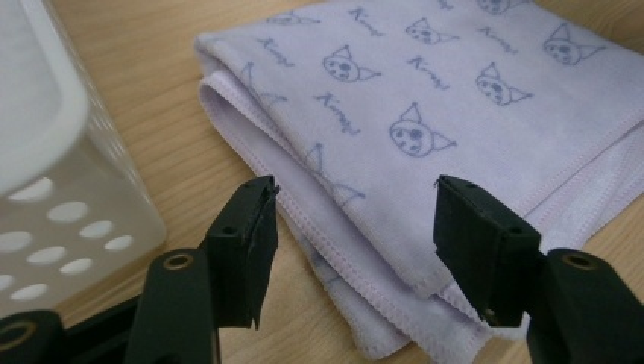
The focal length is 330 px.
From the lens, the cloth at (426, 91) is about 16 centimeters away.
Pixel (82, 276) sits 12 centimeters from the camera.
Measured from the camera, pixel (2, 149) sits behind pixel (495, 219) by 9 centimeters.
